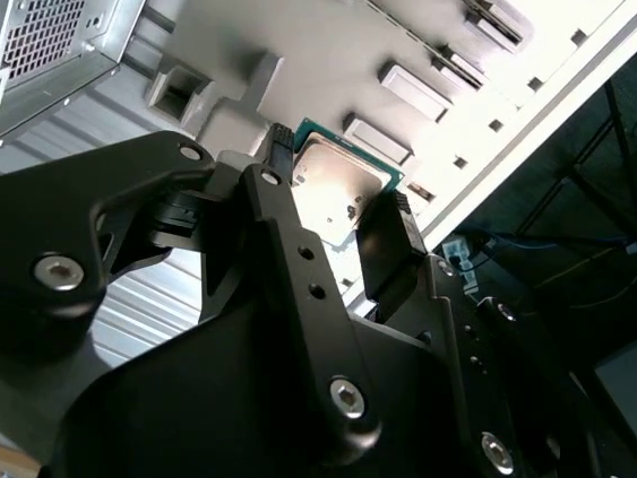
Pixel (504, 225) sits 137 centimeters from the camera.
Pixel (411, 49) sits 32 centimeters from the camera.
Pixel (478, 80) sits 31 centimeters from the camera.
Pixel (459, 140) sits 37 centimeters from the camera.
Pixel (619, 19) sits 31 centimeters from the camera.
